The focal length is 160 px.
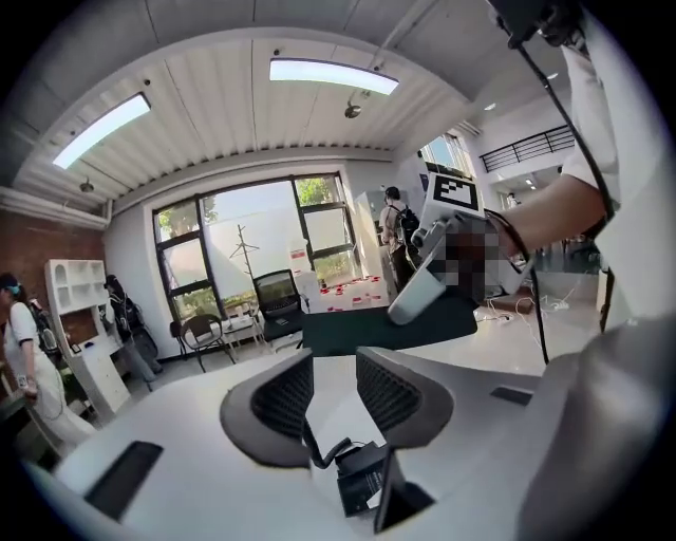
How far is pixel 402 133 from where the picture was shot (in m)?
2.199

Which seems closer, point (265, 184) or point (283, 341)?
point (283, 341)

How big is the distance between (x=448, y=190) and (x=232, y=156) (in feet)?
9.551

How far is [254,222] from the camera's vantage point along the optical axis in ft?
7.729

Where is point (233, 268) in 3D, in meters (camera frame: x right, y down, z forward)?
(-1.592, -0.087, 2.270)

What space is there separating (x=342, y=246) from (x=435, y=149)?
166.31 inches

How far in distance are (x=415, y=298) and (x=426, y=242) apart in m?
0.085

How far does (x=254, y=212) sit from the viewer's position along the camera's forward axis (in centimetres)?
234.9

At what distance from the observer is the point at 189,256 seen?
203.9 centimetres

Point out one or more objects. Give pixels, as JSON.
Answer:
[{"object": "black curly cord", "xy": [321, 463]}]

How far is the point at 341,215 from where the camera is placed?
2890 millimetres

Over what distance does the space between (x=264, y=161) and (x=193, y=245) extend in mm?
1744

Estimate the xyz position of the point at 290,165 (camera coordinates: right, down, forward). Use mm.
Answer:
(-711, -1767, 2238)

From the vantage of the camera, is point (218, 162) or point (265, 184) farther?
point (265, 184)

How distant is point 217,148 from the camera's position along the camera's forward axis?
5.115 ft

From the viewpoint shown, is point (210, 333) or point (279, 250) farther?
point (279, 250)

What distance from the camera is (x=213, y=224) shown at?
213.7 cm

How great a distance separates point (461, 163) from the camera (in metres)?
3.716
